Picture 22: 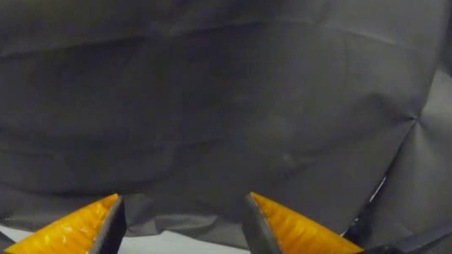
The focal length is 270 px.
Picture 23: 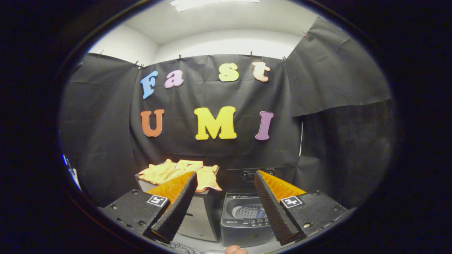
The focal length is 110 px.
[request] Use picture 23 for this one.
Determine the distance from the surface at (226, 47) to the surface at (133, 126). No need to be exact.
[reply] Approximately 1.48 m.
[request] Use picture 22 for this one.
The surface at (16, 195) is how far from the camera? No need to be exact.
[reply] Roughly 0.78 m.
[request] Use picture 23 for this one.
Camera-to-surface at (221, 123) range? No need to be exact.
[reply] It's 0.96 m away.
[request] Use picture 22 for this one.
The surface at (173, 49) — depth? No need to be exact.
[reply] I'd say 0.46 m.
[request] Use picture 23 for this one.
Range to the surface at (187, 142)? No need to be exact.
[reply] I'd estimate 0.99 m.
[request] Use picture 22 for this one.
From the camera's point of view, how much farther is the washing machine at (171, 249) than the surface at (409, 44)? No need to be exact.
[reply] Depth difference is 0.60 m.
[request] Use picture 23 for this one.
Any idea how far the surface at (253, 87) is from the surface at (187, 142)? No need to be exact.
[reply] I get 0.82 m.
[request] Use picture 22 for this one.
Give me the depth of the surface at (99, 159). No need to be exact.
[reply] It's 0.67 m away.
